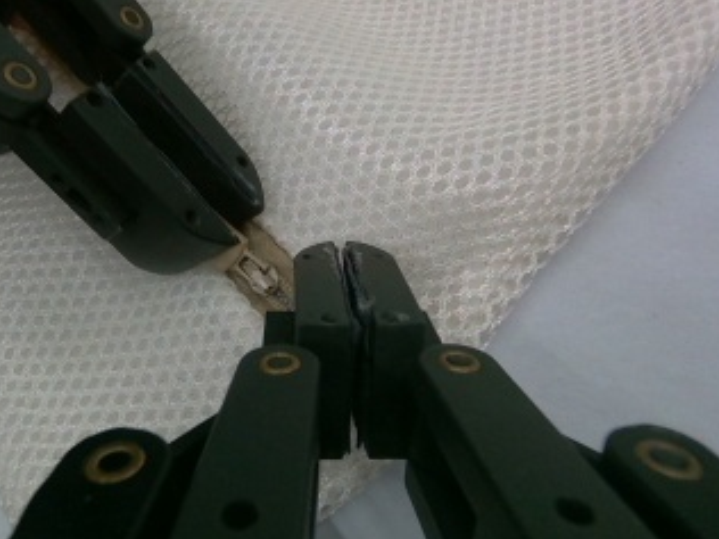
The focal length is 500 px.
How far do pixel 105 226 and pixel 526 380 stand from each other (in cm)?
9.5

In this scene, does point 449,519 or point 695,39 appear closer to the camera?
point 449,519

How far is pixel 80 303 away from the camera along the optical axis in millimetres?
101

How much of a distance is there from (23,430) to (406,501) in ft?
0.246

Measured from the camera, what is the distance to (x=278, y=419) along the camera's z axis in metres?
0.056

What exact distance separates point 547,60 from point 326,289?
83mm

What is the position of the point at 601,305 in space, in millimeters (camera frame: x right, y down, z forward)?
(52, 8, 113)

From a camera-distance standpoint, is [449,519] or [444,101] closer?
[449,519]

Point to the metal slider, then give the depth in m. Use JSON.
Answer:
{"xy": [262, 278], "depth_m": 0.100}

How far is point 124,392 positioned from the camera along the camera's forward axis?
0.312 ft

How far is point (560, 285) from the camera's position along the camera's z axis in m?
0.112

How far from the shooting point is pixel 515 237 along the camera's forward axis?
100 millimetres

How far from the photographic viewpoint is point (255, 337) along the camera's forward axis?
0.096 metres

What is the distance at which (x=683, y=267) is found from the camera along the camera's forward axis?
0.377ft

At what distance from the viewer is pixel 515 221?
100mm

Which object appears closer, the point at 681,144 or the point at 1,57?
the point at 1,57

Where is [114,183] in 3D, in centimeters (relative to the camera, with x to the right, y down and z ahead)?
(-4.9, -1.8, 9.6)

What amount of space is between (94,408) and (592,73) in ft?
0.415
